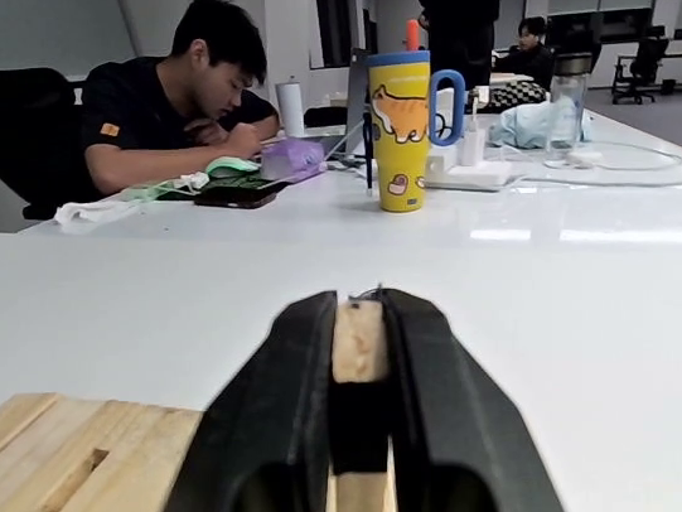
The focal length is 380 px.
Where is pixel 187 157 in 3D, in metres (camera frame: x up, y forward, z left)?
(0.226, 0.909, 0.354)

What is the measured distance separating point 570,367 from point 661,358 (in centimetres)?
6.3

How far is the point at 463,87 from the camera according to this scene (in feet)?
1.762

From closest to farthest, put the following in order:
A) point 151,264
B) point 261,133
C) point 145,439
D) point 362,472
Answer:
1. point 362,472
2. point 145,439
3. point 151,264
4. point 261,133

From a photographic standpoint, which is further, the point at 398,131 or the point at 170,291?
the point at 398,131

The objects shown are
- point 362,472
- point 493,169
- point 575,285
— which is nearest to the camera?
point 362,472

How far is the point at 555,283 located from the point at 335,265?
219 mm

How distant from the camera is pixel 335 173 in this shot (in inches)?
33.34

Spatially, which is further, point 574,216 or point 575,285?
point 574,216

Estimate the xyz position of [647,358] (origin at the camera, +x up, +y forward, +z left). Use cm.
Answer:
(-7.0, 25.3, -21.0)

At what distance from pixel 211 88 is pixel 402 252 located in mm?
842

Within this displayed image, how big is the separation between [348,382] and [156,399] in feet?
0.784

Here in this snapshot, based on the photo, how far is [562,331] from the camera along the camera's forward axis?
288 millimetres

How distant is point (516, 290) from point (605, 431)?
15.6 centimetres

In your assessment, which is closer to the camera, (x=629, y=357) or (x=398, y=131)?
(x=629, y=357)

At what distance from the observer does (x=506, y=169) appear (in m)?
0.637

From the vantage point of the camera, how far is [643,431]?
7.99 inches

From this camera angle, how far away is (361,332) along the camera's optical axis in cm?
8.0

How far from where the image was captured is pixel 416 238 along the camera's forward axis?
1.565ft

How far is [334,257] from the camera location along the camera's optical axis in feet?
1.462

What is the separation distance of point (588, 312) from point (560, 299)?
24 mm

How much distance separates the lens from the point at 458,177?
25.40 inches

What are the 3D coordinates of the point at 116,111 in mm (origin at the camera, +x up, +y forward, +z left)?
(328, 916, 514)
